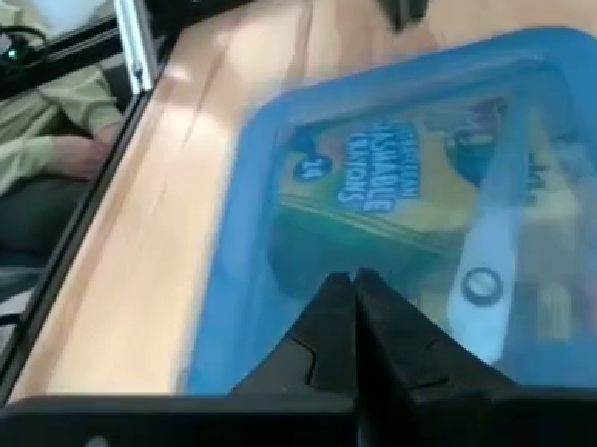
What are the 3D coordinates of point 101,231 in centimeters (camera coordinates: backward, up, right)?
(-31.1, -0.5, -12.3)

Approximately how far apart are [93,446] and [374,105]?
0.881ft

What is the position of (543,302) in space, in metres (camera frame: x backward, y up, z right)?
(-0.172, -0.027, 0.084)

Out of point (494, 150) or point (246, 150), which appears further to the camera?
point (246, 150)

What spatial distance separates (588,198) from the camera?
190mm

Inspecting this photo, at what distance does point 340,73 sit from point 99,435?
311mm

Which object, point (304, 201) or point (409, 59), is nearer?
point (304, 201)

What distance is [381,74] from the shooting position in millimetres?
300

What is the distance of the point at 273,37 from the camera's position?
0.398 m

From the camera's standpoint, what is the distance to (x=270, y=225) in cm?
25.3

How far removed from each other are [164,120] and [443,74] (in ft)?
0.688

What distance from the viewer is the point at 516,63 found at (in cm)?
25.7

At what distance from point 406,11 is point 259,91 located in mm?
192

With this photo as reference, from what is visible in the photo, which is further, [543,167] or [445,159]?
[445,159]

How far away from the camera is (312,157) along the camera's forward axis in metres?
0.276

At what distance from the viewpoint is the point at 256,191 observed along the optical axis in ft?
0.904

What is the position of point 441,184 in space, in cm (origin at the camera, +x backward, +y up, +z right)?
(-22.5, 1.8, 6.5)

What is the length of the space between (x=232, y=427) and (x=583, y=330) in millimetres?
160

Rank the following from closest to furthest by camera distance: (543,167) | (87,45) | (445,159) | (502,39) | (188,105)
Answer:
(543,167) → (445,159) → (502,39) → (188,105) → (87,45)

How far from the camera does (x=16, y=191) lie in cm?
87.4

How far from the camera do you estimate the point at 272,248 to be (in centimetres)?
24.1

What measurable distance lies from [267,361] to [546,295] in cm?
14.0

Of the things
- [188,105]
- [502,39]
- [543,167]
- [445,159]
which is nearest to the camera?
[543,167]
